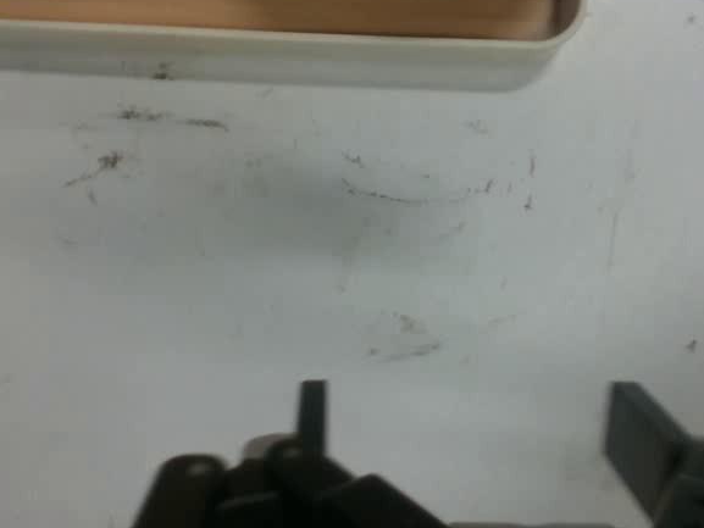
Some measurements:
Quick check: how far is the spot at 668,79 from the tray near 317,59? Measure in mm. 152 mm.
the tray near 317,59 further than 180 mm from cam Yes.
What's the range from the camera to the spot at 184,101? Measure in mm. 325 mm.
